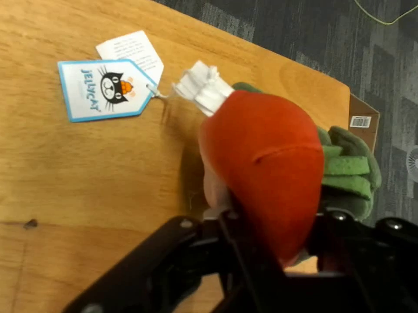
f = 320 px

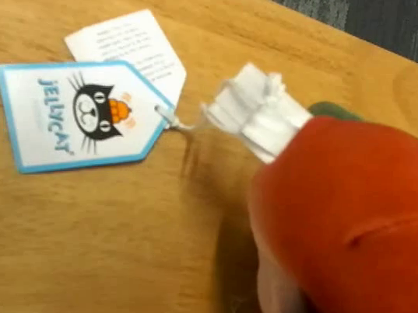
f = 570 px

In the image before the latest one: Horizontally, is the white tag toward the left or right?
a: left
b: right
a
